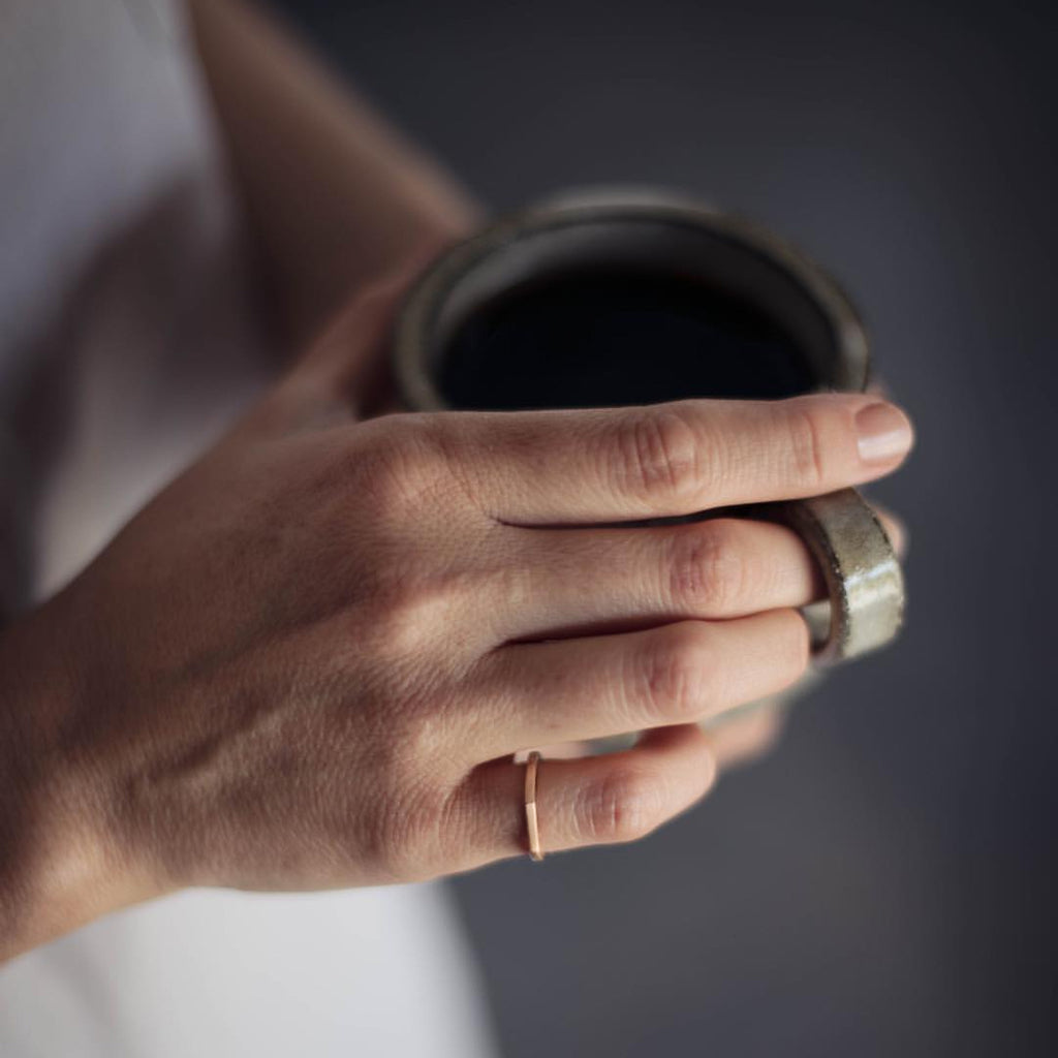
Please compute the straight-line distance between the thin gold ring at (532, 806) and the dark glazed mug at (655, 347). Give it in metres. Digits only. 0.090
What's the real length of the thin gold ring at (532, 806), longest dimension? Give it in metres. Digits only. 0.018
